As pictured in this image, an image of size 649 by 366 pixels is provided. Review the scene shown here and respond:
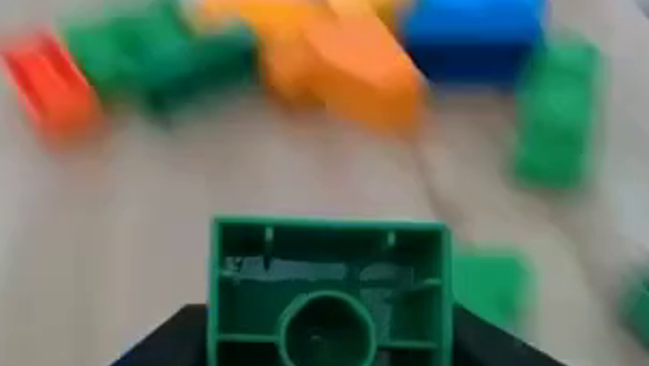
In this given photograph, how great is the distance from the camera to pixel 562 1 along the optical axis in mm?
402

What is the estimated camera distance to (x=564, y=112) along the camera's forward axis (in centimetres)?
28.7

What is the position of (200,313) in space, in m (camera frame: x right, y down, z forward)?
(-0.018, 0.019, 0.100)

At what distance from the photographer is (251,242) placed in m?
0.101

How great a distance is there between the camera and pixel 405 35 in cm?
33.5

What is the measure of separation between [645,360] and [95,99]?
0.263 meters

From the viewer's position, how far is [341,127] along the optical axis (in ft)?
1.107

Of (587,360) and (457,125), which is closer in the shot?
(587,360)

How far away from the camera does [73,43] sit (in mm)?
346

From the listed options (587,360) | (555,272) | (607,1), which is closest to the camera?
(587,360)

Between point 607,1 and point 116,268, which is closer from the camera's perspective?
point 116,268

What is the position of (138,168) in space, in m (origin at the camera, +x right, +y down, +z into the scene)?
(-0.089, -0.007, 0.323)

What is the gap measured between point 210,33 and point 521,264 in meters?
0.188

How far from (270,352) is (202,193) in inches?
8.64

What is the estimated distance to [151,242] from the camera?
0.293 metres

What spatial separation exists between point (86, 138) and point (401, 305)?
0.272 m

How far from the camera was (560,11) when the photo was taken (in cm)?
39.4

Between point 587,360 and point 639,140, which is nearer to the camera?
point 587,360

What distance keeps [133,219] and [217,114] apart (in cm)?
7.4

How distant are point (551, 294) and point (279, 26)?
0.590 ft

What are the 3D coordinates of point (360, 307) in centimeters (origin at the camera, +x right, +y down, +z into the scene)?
(0.5, 1.8, 9.9)

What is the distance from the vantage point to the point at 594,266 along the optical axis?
0.924 feet

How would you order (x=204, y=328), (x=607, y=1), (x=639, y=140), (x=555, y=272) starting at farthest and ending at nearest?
(x=607, y=1) > (x=639, y=140) > (x=555, y=272) > (x=204, y=328)
